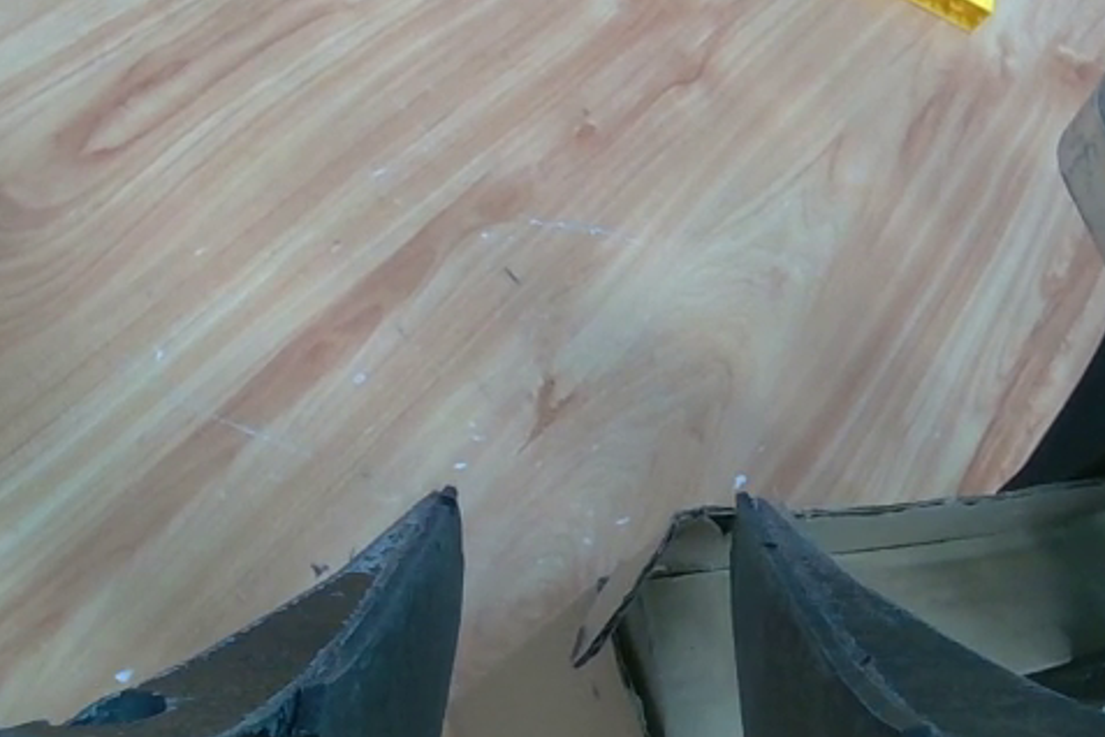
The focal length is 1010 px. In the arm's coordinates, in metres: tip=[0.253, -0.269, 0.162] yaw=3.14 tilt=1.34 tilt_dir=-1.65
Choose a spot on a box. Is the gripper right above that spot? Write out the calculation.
Box: at (1062, 571)
Going straight down, the gripper lands at: (420, 676)
Offset right in the image ≈ 0.107 m
Offset up in the image ≈ 0.007 m
Image right, in the arm's axes = (cos(yaw), sin(yaw)) = (cos(3.14), sin(3.14)) = (-1.000, 0.002)
Image up, in the arm's axes = (-sin(yaw), cos(yaw)) = (-0.002, -1.000)
Move = offset right × image right + offset up × image up = 0.107 × (-1.000, 0.002) + 0.007 × (-0.002, -1.000) = (-0.107, -0.007) m
Goal = tip + move = (0.253, -0.269) + (-0.107, -0.007) = (0.146, -0.276) m
Distance to move = √((-0.107)² + (-0.007)²) = 0.107 m
Lined up (within 0.02 m)? 0.107 ≥ 0.02, so no
